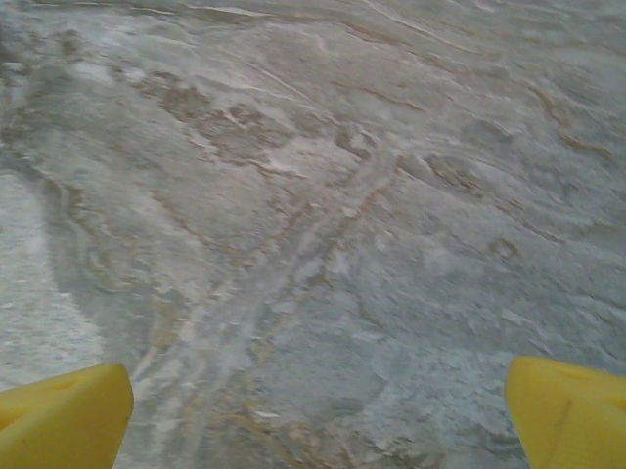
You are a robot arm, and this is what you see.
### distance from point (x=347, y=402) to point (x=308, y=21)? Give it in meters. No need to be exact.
0.27 m

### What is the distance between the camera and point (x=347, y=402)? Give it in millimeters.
171 mm

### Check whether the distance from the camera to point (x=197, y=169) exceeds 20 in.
no

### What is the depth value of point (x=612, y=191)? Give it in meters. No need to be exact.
0.21 m

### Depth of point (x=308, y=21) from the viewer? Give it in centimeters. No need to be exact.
29 cm

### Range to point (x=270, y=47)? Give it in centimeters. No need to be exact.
28 cm

